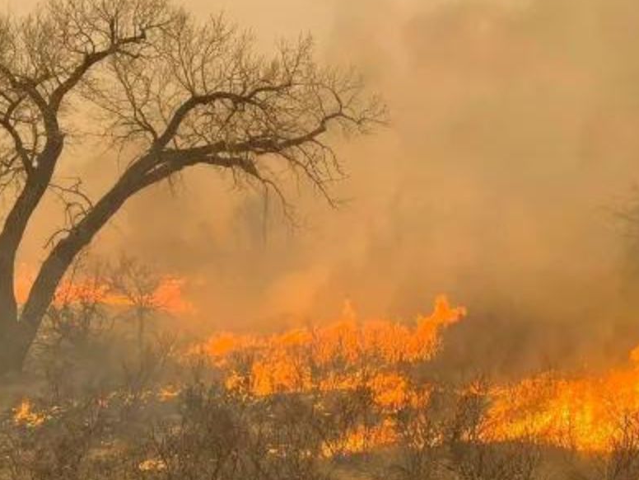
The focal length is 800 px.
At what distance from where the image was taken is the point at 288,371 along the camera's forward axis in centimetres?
1662

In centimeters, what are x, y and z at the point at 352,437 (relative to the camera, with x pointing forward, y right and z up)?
(1014, 42, -250)

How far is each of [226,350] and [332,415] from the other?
467 inches

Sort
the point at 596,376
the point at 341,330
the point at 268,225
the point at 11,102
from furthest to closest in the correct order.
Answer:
the point at 268,225
the point at 341,330
the point at 11,102
the point at 596,376

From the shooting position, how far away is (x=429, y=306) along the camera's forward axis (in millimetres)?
19218

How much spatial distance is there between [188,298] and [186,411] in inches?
835

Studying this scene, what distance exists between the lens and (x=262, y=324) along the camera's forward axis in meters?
26.0

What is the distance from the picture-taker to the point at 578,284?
18.6 metres

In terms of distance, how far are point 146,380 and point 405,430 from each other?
26.7ft

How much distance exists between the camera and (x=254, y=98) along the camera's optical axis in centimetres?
1685

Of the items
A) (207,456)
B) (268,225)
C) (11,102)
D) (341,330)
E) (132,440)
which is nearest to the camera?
(207,456)

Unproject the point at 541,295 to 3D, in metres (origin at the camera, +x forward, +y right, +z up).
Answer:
(18.40, 5.19, -1.30)

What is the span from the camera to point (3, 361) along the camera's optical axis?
652 inches

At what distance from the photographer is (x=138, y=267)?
28701 mm

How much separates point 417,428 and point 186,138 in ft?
33.1

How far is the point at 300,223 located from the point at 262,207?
586cm

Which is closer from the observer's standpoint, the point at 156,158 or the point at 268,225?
the point at 156,158

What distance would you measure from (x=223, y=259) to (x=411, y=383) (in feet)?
68.6

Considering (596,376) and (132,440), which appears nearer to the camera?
(132,440)

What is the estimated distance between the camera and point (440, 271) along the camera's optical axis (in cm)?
2134

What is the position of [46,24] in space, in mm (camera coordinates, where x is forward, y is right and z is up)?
(16651, -5432, 4307)

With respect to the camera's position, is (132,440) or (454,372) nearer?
(132,440)

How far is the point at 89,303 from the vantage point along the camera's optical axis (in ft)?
81.1
